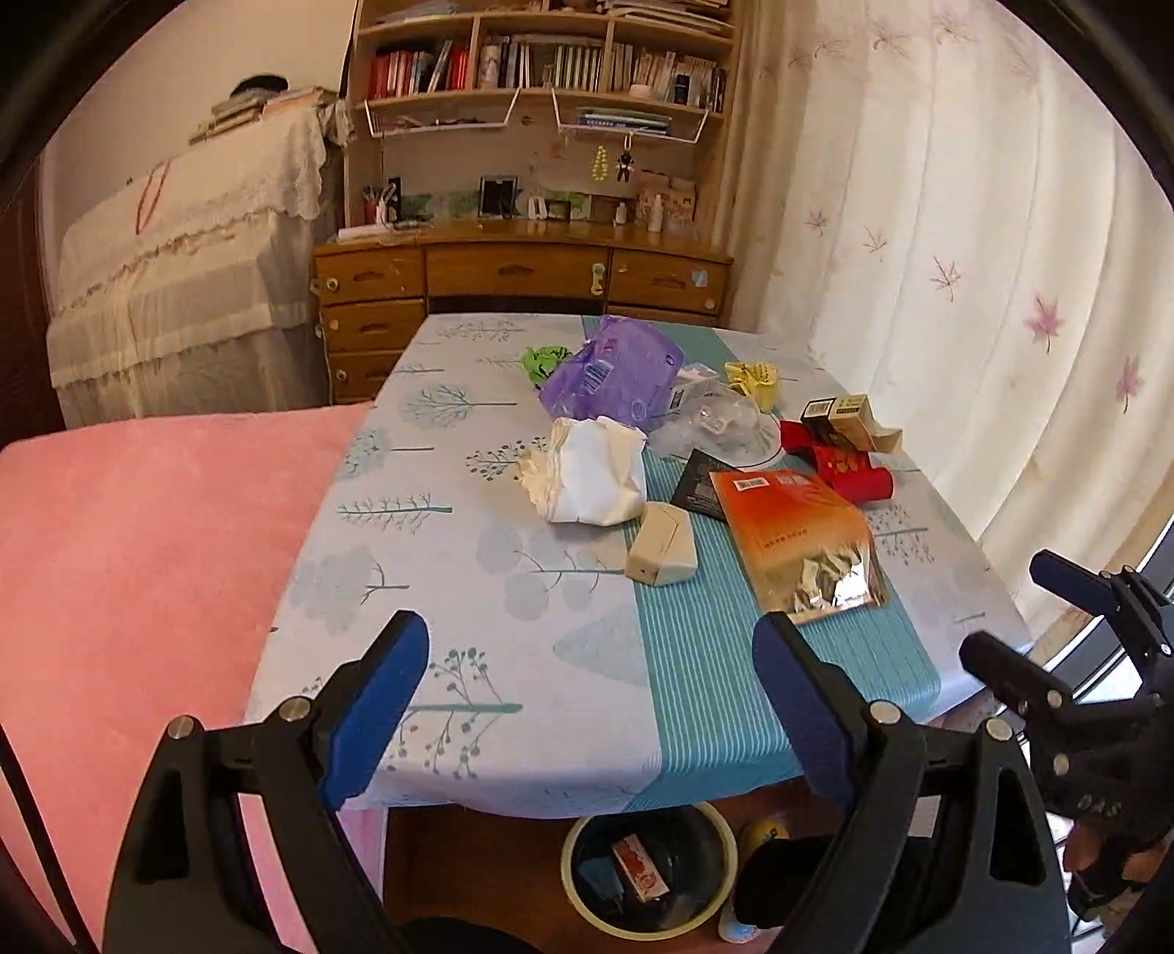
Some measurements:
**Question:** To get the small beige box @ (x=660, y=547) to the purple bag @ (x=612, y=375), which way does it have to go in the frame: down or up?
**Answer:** Up

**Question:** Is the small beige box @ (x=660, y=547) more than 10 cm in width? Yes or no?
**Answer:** No

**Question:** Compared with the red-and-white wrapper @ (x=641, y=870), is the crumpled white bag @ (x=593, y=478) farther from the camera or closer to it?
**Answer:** Closer

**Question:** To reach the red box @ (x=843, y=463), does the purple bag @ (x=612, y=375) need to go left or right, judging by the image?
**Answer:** Right

